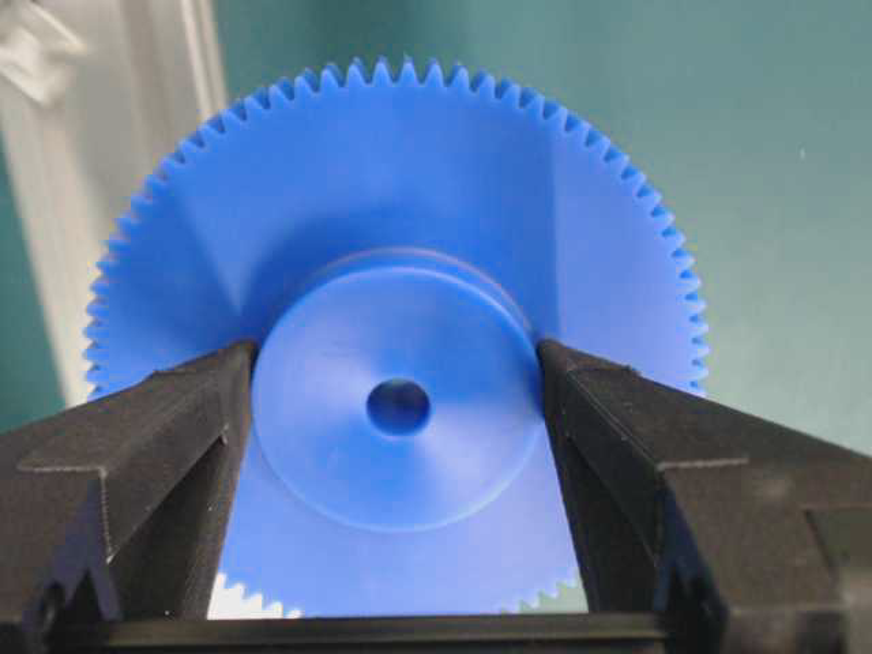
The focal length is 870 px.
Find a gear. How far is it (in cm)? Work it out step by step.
Location: (388, 228)
Opposite edges: (227, 577), (546, 100)
Size in pixels = sqrt((546 - 227)^2 + (577 - 100)^2) = 574 px
Actual size: about 11.4 cm
Distance from the camera = focal length * actual size / size in pixels = 870 * 11.4 / 574 = 17.3 cm
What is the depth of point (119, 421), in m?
0.117
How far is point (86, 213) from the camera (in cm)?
28.9
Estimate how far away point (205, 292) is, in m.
0.168
